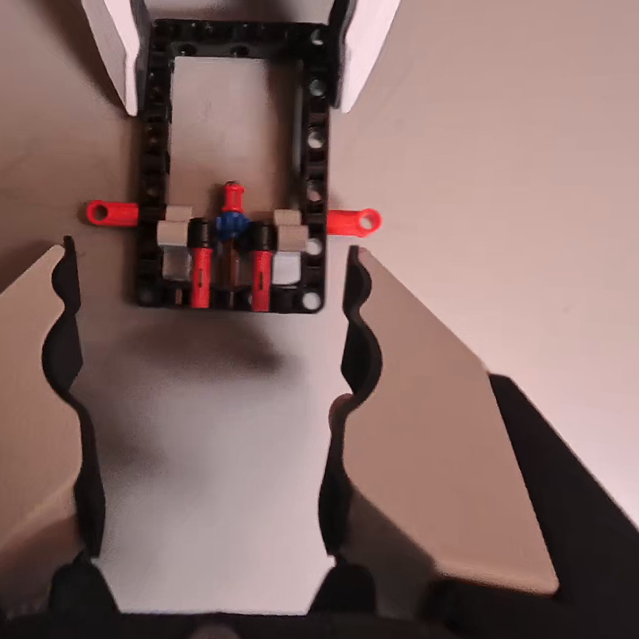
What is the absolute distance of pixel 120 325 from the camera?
0.505 feet

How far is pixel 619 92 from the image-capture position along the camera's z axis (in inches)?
7.84

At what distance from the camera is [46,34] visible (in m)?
0.145

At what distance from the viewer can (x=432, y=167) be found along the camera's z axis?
18.1cm

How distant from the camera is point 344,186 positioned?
0.568 feet

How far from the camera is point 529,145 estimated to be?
19.1 cm

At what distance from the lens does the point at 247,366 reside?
0.165 m

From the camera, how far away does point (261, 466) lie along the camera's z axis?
16.7 cm
